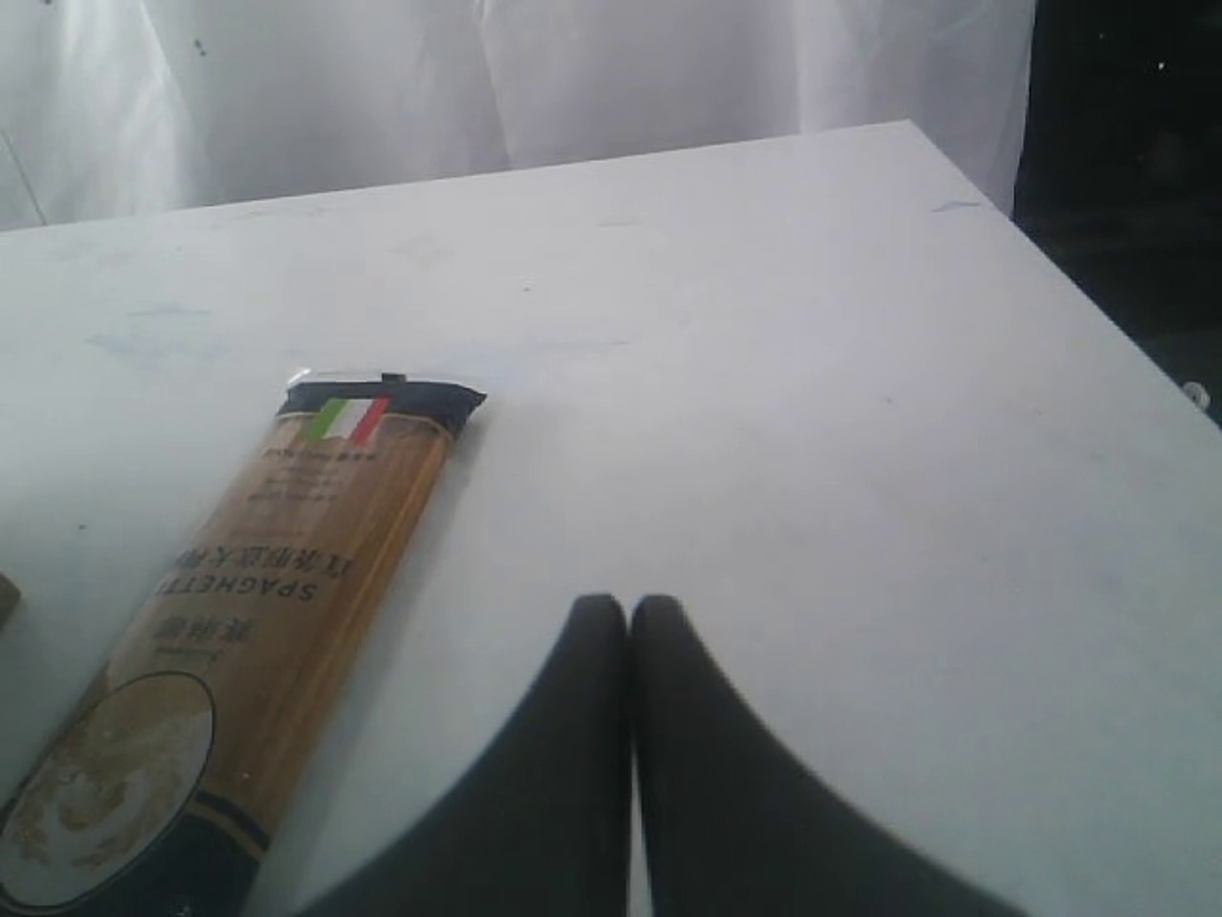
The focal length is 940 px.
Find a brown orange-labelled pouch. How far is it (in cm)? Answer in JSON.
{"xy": [149, 807], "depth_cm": 26.6}
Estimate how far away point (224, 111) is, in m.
0.749
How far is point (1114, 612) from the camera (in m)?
0.328
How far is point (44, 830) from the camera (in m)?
0.263
